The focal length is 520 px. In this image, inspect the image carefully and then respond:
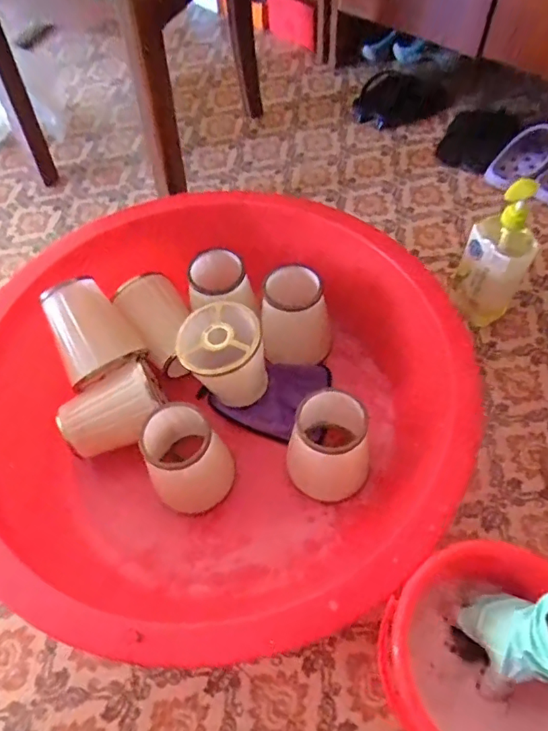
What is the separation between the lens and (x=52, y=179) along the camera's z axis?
48.65 inches

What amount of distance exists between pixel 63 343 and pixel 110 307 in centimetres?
9.0

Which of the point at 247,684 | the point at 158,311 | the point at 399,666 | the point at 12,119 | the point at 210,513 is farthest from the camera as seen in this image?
the point at 12,119

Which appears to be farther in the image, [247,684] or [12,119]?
[12,119]

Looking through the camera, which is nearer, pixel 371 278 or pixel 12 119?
pixel 371 278

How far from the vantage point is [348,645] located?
2.217 feet

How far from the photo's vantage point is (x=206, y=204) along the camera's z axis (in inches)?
35.17

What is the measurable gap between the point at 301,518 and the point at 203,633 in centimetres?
25.7

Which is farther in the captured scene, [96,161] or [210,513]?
[96,161]

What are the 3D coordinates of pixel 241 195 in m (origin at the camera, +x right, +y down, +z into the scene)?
(-0.055, -0.284, 0.870)

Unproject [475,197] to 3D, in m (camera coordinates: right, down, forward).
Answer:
(0.460, -0.385, 1.199)

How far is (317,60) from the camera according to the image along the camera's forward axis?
4.985ft

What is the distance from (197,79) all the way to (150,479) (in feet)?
4.276

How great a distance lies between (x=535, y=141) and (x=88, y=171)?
1.042 meters

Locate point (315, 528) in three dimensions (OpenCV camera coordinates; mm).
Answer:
(60, 232, 745)

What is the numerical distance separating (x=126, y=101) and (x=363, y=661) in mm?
1443

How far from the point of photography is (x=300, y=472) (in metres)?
0.774

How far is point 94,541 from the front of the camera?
0.734 m

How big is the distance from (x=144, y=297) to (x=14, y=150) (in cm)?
82.1

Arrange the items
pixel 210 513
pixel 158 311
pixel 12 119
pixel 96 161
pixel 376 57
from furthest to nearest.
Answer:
1. pixel 376 57
2. pixel 96 161
3. pixel 12 119
4. pixel 158 311
5. pixel 210 513

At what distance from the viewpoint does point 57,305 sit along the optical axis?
77.9cm

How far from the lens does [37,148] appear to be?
118.9 centimetres

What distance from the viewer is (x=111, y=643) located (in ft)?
1.713
